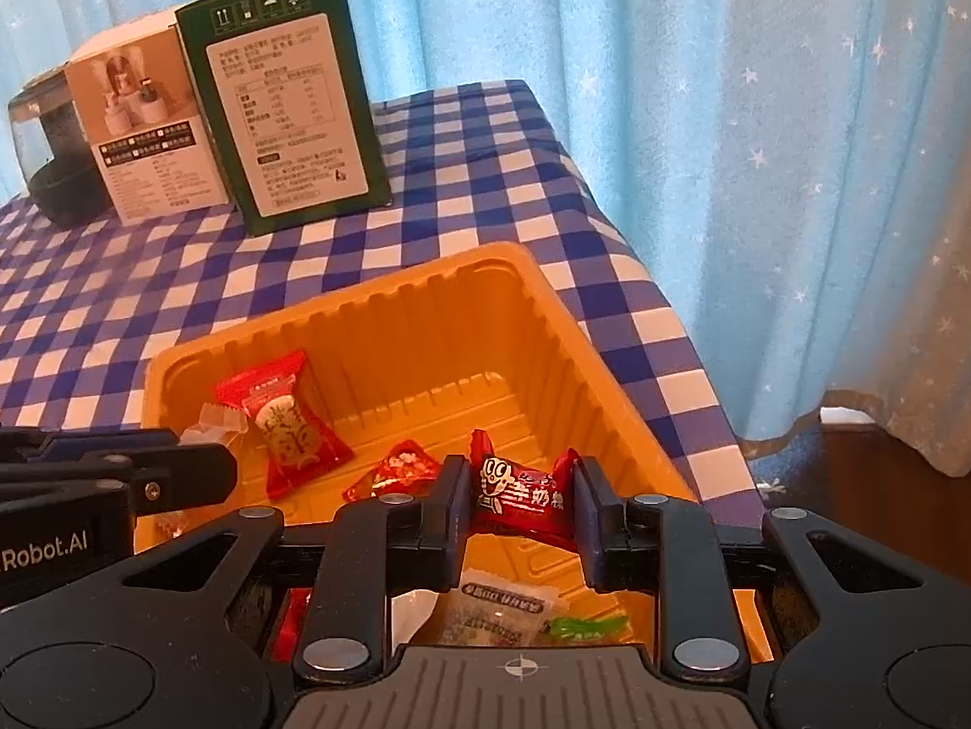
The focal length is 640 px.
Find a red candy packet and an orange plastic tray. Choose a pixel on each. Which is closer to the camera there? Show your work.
Red candy packet: at (303, 446), depth ≈ 30.3 cm
Orange plastic tray: at (435, 350), depth ≈ 34.5 cm
Compare the depths: 30.3 < 34.5
Closer to the camera: red candy packet
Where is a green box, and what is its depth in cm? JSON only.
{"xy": [270, 45], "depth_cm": 40.1}
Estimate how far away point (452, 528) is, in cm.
9.5
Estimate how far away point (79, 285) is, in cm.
47.9
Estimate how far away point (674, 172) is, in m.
0.809
